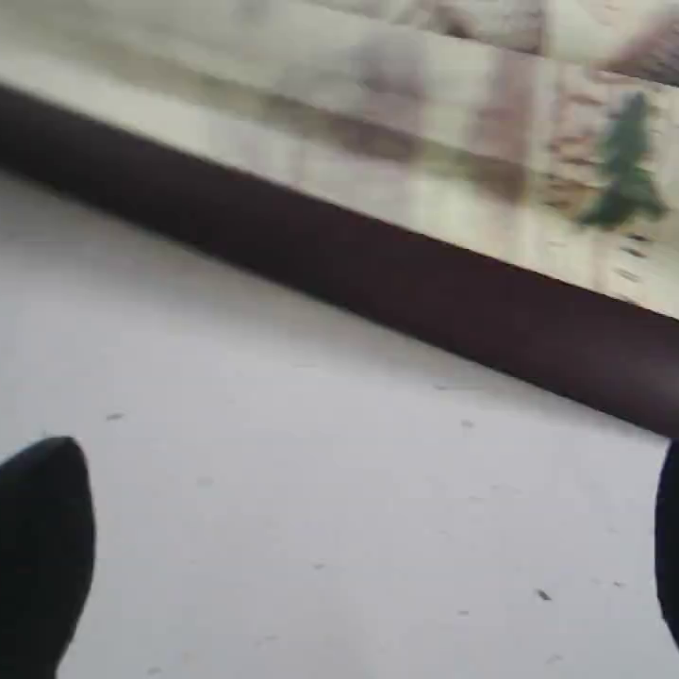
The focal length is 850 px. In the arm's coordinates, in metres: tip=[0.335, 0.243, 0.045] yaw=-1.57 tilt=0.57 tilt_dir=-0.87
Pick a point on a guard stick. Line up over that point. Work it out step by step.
Guard stick: at (325, 254)
Where the gripper would land: (236, 436)
Gap right in the image ~ 0.017 m
Gap up in the image ~ 0.038 m
Image right, in the arm's axes = (cos(yaw), sin(yaw)) = (cos(-1.57), sin(-1.57)) = (0.001, -1.000)
Image up, in the arm's axes = (-sin(yaw), cos(yaw)) = (1.000, 0.001)
Move = gap right * image right + gap up * image up = 0.017 * (0.001, -1.000) + 0.038 * (1.000, 0.001) = (0.038, -0.017) m
New position = tip + move = (0.335, 0.243) + (0.038, -0.017) = (0.373, 0.226) m
Length of the move = sqrt(0.038**2 + (-0.017)**2) = 0.042 m
Lined up before moving (within 0.02 m)? 0.042 >= 0.02, so no
